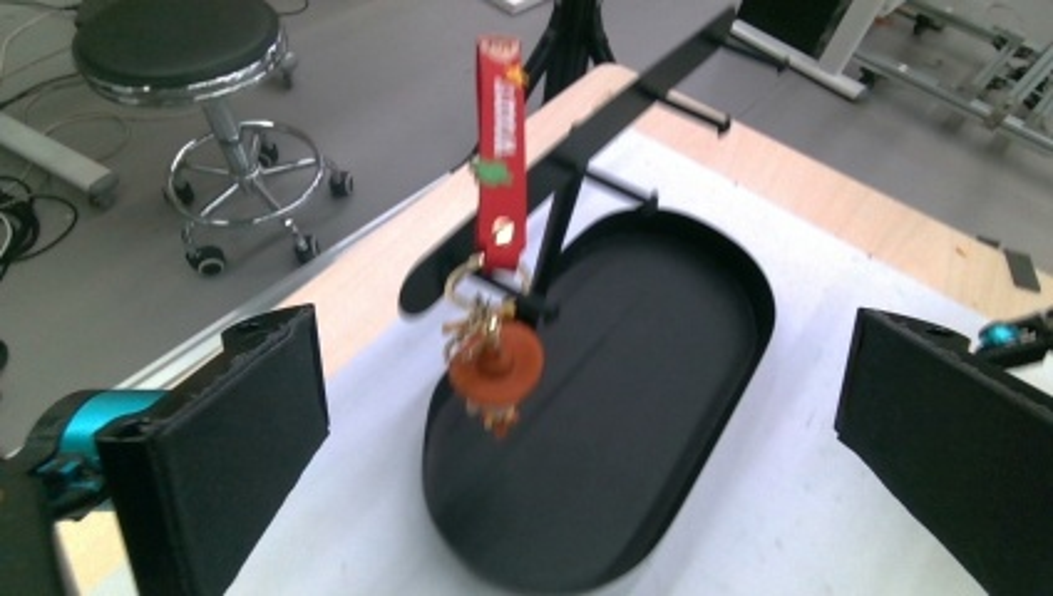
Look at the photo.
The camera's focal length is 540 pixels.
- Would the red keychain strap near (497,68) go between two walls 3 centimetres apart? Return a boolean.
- true
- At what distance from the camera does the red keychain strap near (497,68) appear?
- 208 millimetres from the camera.
